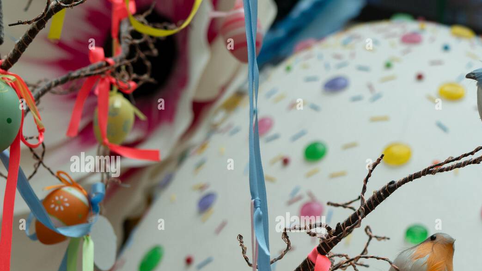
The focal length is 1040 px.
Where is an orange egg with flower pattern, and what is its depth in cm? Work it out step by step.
Location: (62, 212)
Endpoints: (39, 242), (80, 189)
Size in pixels = sqrt((80 - 39)^2 + (242 - 189)^2) = 67 px
Physical size: about 5.3 cm
Distance = focal length * physical size / size in pixels = 1040 * 5.3 / 67 = 82.3 cm
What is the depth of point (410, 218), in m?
1.056
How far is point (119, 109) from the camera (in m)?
0.926
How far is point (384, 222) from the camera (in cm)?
106.2
